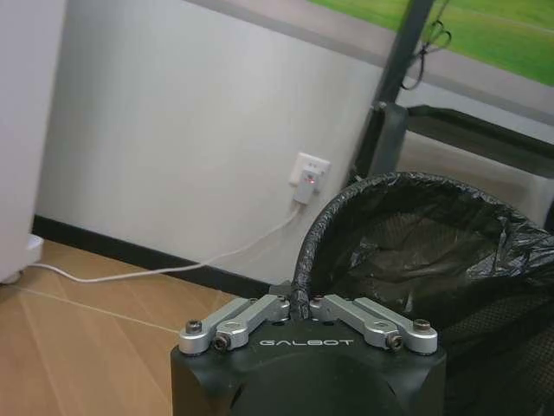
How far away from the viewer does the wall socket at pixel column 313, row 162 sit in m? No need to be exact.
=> 0.88 meters
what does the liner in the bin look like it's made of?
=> It looks like thin, shiny plastic.
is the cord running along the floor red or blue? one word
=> White
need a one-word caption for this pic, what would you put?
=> Gripper
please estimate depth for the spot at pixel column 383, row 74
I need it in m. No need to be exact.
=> 0.72 meters
